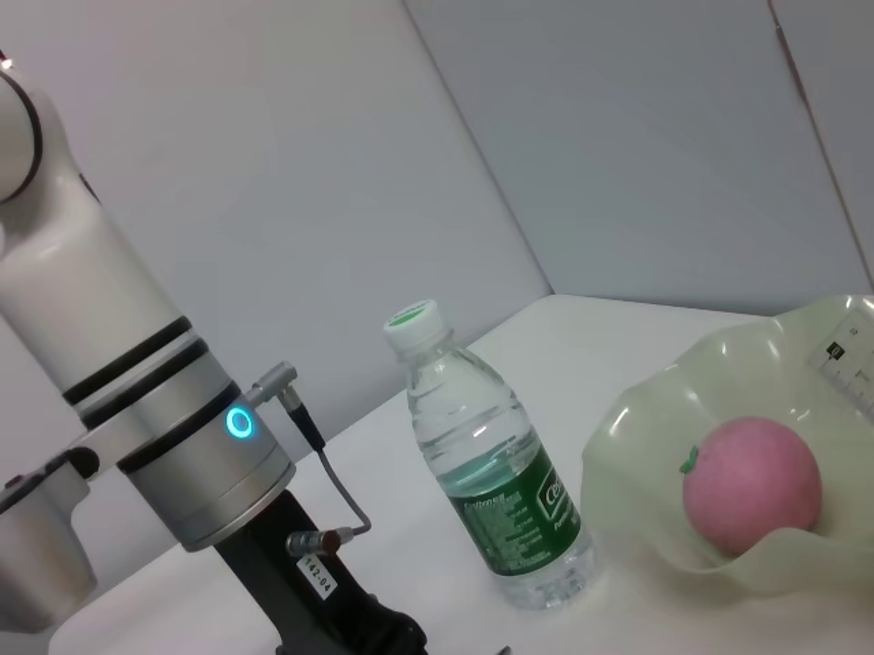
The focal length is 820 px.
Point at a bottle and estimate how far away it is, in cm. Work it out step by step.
Position in the image: (492, 471)
Edges: (408, 308), (563, 602)
Span in pixels = sqrt((563 - 408)^2 + (602 - 308)^2) = 332 px
Physical span: about 18.2 cm
Distance from the camera = focal length * physical span / span in pixels = 820 * 18.2 / 332 = 45.0 cm
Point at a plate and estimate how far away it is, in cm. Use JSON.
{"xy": [642, 411], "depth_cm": 50.4}
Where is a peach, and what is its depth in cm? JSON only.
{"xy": [751, 481], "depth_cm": 39.0}
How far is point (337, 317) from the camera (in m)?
0.864
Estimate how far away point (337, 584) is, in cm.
39.8
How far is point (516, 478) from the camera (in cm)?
42.7
